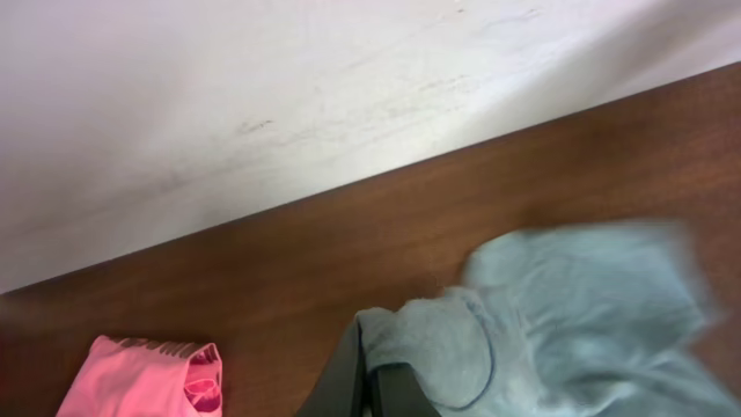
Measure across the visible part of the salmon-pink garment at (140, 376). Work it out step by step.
Physical size ≈ 17.5 cm
Endpoints: (76, 376), (220, 376)
Size in pixels = 220 - 76 = 144 px
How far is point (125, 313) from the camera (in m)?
0.512
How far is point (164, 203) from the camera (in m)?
0.456
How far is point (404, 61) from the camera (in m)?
0.345
